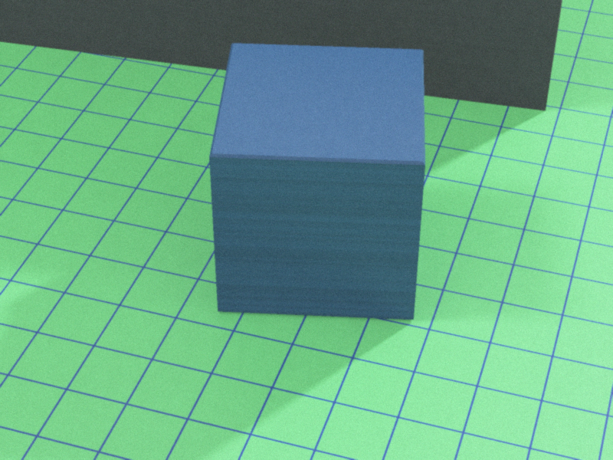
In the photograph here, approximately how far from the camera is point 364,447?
37.8 centimetres

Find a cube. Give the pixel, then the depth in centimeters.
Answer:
(319, 181), 38.5 centimeters

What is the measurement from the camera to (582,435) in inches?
15.03

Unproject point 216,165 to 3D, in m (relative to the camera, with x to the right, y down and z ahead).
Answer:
(-0.026, -0.019, 0.384)

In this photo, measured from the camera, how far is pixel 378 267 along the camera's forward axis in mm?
405

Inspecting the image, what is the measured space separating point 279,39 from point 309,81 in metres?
0.11

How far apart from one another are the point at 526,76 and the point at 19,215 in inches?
7.77

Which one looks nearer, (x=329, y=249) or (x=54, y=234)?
(x=329, y=249)

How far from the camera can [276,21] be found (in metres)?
0.51

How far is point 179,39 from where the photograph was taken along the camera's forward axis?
52.8 cm

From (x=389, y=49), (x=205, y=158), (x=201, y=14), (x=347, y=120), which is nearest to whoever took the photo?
(x=347, y=120)

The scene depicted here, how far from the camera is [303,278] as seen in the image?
16.13 inches

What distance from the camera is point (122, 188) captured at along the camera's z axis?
1.547 ft

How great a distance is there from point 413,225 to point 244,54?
8.2 cm

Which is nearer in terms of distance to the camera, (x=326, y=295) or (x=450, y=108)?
(x=326, y=295)

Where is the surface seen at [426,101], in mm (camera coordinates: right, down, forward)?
(47, -50, 516)

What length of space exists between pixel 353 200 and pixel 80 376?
0.10m

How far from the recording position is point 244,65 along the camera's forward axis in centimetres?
41.9
